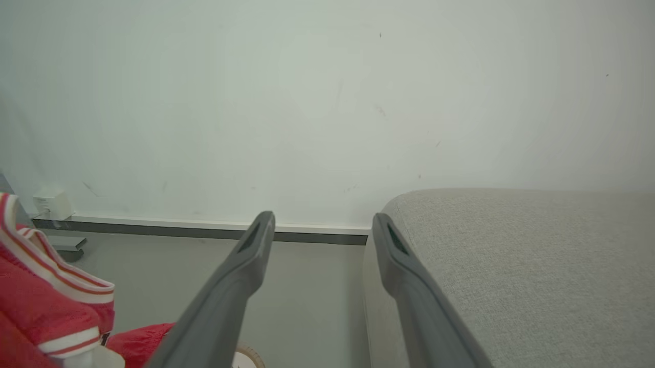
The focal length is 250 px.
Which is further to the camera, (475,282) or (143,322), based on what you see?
(143,322)

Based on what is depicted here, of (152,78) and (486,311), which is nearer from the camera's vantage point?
(486,311)

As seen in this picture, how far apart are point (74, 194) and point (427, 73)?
1.112 meters

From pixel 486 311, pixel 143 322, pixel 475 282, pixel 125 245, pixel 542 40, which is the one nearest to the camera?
pixel 486 311

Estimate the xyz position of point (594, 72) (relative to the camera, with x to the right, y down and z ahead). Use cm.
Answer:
(61.1, -29.8, 52.8)

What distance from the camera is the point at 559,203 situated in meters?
0.365

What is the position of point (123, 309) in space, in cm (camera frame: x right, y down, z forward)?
(-50.6, 26.7, 60.4)

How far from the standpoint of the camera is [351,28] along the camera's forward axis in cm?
53.0

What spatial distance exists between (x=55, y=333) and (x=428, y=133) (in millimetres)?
712

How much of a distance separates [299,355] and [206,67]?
2.244 ft

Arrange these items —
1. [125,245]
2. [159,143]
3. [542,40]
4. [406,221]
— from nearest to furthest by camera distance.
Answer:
[406,221]
[542,40]
[159,143]
[125,245]

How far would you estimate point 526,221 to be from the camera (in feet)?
1.088

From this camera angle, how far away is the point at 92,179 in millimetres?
756

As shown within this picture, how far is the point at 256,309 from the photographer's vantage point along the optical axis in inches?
24.17

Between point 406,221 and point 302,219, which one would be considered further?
point 302,219

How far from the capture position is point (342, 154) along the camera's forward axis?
26.58 inches

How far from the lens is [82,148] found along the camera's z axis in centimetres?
70.6

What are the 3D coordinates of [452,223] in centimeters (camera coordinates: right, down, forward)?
(17.7, 2.8, 35.3)

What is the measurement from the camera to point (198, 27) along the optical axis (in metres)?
0.545

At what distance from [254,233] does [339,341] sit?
53.9 centimetres

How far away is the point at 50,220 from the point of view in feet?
2.579

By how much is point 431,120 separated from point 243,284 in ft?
2.134

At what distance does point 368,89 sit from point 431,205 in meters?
0.336
